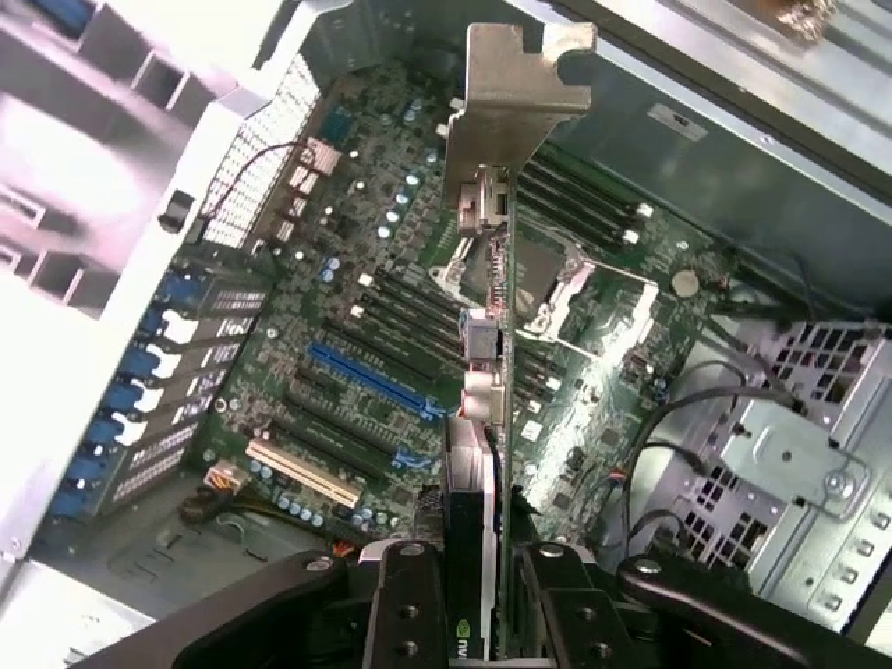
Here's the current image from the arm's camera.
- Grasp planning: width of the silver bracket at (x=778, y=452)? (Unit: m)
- 0.049m
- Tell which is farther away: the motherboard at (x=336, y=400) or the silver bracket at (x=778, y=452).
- the motherboard
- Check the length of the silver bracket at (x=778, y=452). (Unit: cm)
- 8.7cm
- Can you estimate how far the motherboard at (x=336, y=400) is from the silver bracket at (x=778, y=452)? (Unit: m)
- 0.285m
